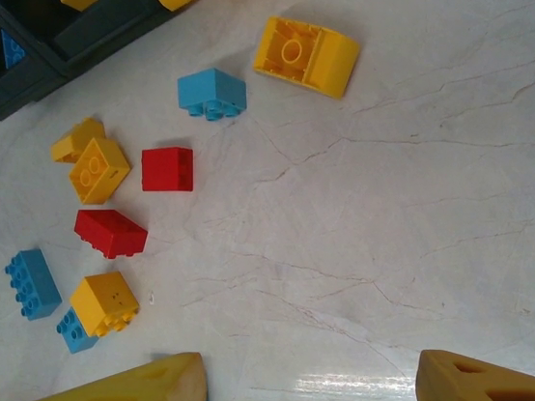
> If sunlight bounced off a mirror at the yellow brick at (x=307, y=56) and landed on the red brick at (x=167, y=170), which way in the frame would the reflected light travel, left or right?
left
> Keeping the yellow brick at (x=307, y=56) visible while masking the red brick at (x=167, y=170), from which side of the image should a card slide in: right or left?
left
> If the robot must leave behind whichever item appears nearer the bottom of the photo, which of the blue brick at (x=211, y=94) or the red brick at (x=167, y=170) does it take?
the blue brick
> With scissors working up from the picture's bottom, which of the red brick at (x=167, y=170) or the yellow brick at (x=307, y=56) do they reach first?
the red brick
> Which direction in the picture, left or right, would the blue brick at (x=211, y=94) travel if it were pushed directly toward the gripper?
right
> If the gripper must move toward the blue brick at (x=211, y=94), should it shift left or right in this view?
left
